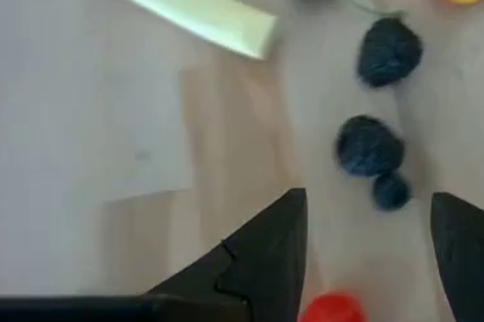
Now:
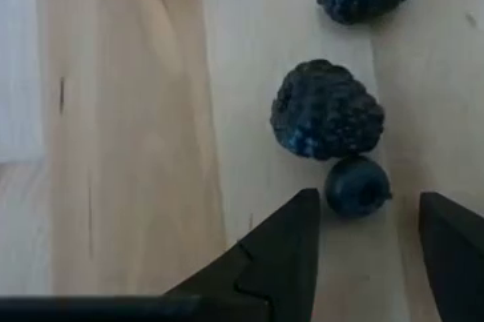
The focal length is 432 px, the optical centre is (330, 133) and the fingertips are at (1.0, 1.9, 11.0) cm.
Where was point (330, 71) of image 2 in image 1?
[370, 125]
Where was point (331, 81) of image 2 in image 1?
[371, 130]
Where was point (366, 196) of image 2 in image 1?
[397, 197]
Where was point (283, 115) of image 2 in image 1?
[342, 152]
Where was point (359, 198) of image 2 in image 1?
[393, 199]
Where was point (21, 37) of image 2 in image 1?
[173, 111]
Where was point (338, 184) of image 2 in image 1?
[379, 191]
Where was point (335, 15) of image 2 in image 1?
[369, 83]
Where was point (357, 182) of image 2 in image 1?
[391, 189]
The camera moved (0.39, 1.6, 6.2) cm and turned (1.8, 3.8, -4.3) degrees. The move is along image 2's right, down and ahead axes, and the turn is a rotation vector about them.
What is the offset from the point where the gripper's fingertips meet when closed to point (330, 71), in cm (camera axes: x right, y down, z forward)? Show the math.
Match in image 1: (370, 125)
Lens distortion: small
With the camera's turn undone = (370, 125) rotated by (-1.8, -3.8, 4.3) degrees = (341, 141)
Shift in y = 141 - 71 = 70 px
Pixels from centre = 141 - 133 = 8 px
Depth = (focal length * move down - pixels from centre * move ahead) / shift = (432 * 1.6 - 8 * 6.2) / 70 = (691.2 - 49.6) / 70 = 641.6 / 70 = 9.2 cm
Right of the camera = (x - centre x) * depth / focal length = (330 - 330) * 9.2 / 432 = 0.0 cm
Down from the camera = (y - centre y) * depth / focal length = (71 - 133) * 9.2 / 432 = -1.3 cm
From the fingertips = (right, down, depth) - fingertips = (0.0, -1.3, 9.2) - (1.0, 1.9, 11.0) = (-1.0, -3.2, -1.8) cm
Would closing now pinch that exact spot? no
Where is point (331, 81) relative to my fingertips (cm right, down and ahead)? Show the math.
Match in image 1: (371, 130)
Lens distortion: small
With the camera's turn undone = (371, 130) rotated by (-1.8, -3.8, 4.3) degrees = (342, 146)
Shift in y = 146 - 81 = 65 px
Pixels from centre = 146 - 133 = 13 px
Depth = (focal length * move down - pixels from centre * move ahead) / shift = (432 * 1.6 - 13 * 6.2) / 65 = (691.2 - 80.6) / 65 = 610.6 / 65 = 9.4 cm
Right of the camera = (x - centre x) * depth / focal length = (331 - 330) * 9.4 / 432 = 0.0 cm
Down from the camera = (y - centre y) * depth / focal length = (81 - 133) * 9.4 / 432 = -1.1 cm
From the fingertips = (right, down, depth) - fingertips = (0.0, -1.1, 9.4) - (1.0, 1.9, 11.0) = (-1.0, -3.0, -1.6) cm
Would closing now pinch that exact spot? no
